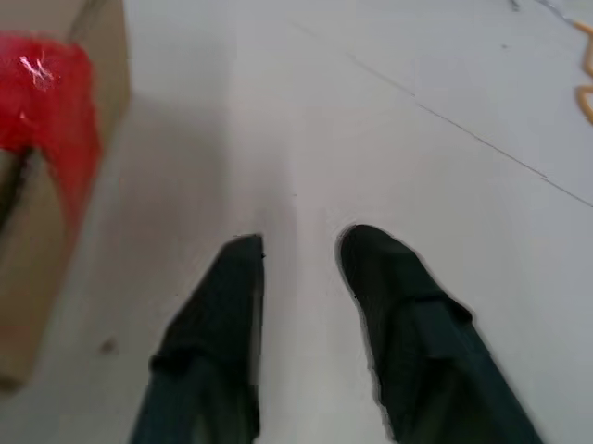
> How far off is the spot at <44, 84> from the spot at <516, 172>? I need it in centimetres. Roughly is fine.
roughly 26 centimeters
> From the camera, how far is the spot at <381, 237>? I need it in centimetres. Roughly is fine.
Depth: 9 centimeters.
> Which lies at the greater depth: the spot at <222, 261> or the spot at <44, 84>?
The spot at <44, 84> is further away.
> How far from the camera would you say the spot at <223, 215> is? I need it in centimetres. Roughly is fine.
16 centimeters, roughly.
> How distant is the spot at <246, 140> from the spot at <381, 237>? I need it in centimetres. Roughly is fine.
It comes to 12 centimeters.
